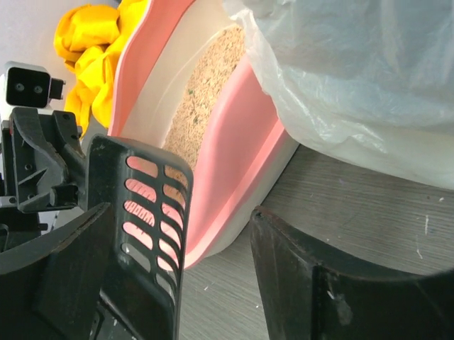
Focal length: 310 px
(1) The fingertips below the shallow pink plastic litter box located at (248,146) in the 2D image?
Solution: yes
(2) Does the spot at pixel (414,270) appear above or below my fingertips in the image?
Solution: below
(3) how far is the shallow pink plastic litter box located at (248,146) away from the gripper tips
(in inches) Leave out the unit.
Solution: 7
